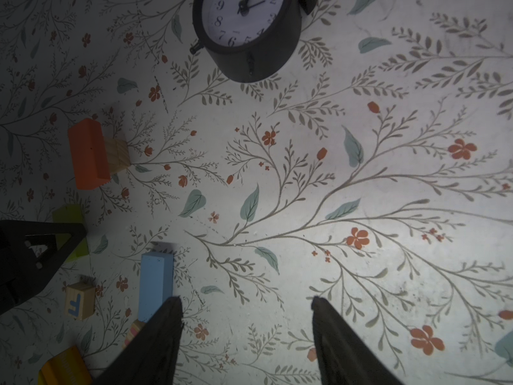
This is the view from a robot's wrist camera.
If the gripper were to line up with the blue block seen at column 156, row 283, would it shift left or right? Left, no doubt.
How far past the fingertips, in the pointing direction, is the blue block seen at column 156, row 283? Still 86 mm.
